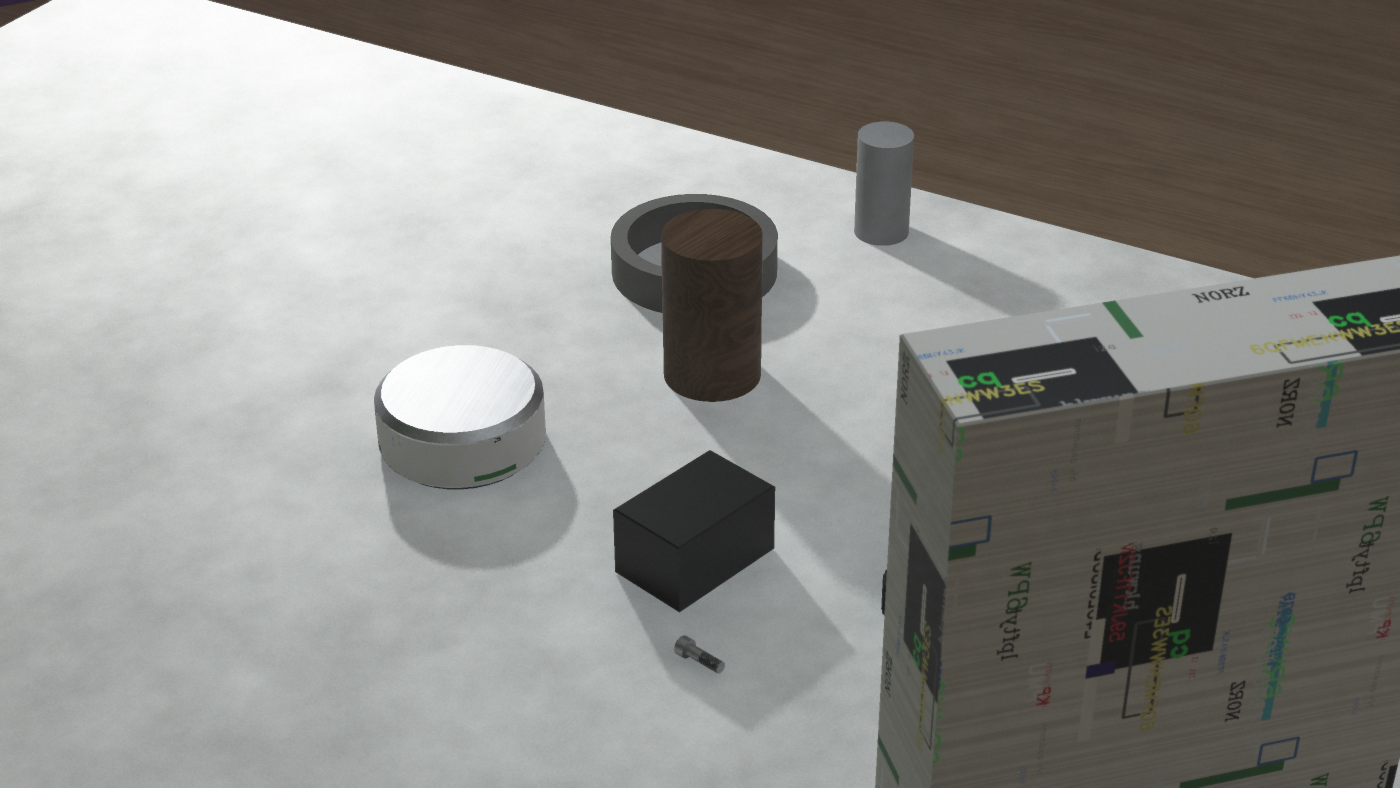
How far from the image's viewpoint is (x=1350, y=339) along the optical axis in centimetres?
69.9

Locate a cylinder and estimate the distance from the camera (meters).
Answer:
[883,183], 1.268 meters

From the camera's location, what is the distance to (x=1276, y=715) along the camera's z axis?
77.5 cm

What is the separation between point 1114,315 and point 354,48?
2.963ft

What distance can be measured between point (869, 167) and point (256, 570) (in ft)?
1.414

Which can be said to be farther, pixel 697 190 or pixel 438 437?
pixel 697 190

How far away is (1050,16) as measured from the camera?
3.387 metres

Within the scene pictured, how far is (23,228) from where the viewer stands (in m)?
1.313

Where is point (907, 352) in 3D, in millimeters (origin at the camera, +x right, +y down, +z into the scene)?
(65, -13, 699)

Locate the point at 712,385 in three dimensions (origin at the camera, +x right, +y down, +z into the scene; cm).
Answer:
(0.7, -0.4, 115.6)

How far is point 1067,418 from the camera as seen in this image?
26.46 inches

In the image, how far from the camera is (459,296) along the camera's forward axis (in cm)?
124.9

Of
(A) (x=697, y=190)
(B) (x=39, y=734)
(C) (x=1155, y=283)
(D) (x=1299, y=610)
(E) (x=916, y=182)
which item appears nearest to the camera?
(D) (x=1299, y=610)

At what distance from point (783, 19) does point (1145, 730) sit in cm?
271.2

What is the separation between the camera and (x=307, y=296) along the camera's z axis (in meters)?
1.250

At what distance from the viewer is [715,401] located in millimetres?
1162

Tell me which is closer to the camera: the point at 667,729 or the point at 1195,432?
the point at 1195,432

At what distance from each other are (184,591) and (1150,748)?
1.581 feet
